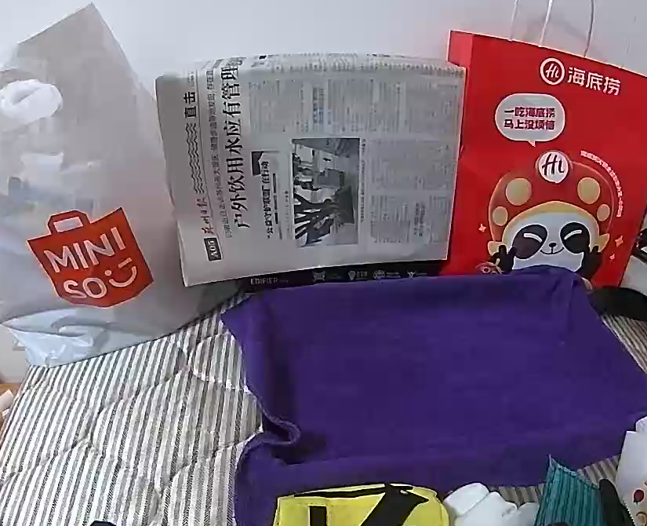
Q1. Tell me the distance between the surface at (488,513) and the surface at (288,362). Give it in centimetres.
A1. 22.1cm.

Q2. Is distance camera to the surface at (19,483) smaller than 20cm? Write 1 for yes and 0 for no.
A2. 0

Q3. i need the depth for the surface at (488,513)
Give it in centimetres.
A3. 23.7cm.

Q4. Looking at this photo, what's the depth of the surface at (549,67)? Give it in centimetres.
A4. 39.9cm.

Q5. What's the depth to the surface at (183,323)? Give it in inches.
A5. 18.2in.

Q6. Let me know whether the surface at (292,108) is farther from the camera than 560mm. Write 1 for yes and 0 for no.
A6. 0

